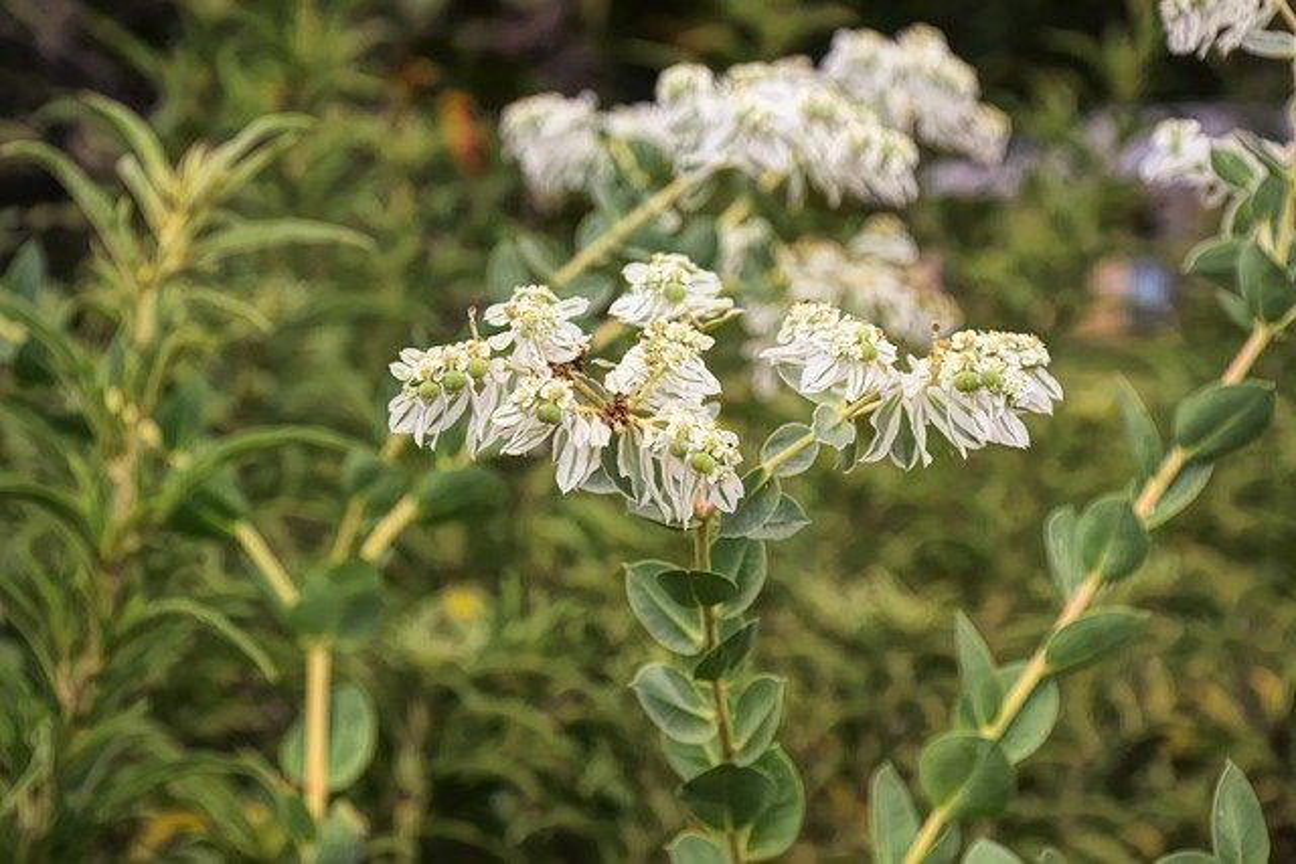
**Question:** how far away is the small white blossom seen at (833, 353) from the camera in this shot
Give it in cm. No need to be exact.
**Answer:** about 54 centimeters

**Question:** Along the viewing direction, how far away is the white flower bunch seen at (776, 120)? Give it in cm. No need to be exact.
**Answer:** about 73 centimeters

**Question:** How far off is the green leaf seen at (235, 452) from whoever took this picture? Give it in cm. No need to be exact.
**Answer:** about 68 centimeters

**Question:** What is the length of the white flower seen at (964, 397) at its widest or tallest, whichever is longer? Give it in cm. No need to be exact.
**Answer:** about 4 centimeters

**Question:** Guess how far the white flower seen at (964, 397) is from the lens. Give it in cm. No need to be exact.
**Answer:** about 54 centimeters

